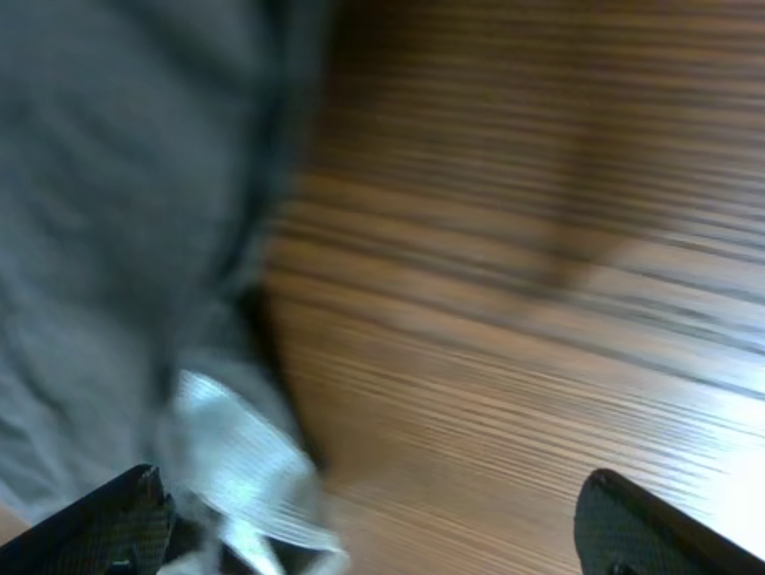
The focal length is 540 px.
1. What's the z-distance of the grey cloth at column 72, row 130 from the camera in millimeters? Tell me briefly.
135 mm or so.
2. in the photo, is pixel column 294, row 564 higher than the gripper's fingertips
No.
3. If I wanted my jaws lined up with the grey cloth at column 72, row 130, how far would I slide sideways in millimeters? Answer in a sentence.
It comes to 76 mm left.
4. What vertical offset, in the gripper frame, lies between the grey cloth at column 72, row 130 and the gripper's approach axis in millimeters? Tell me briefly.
Just 53 mm up.
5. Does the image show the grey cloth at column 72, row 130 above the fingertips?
Yes.
